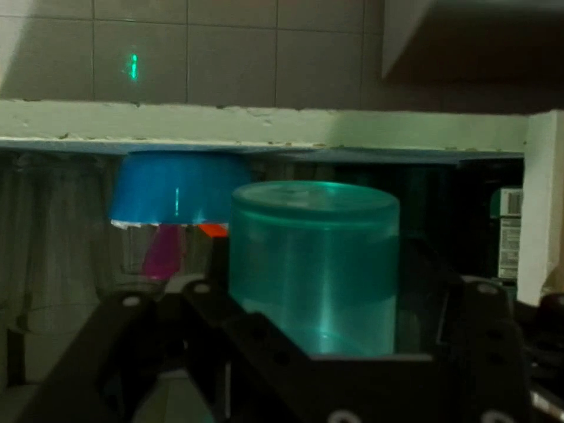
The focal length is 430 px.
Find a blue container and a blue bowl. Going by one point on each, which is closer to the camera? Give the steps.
Blue container: at (313, 230), depth ≈ 13.3 cm
Blue bowl: at (176, 186), depth ≈ 28.4 cm
Comparison: 13.3 < 28.4
Closer: blue container
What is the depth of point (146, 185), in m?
0.288
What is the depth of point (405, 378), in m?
0.090
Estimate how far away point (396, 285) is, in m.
0.152
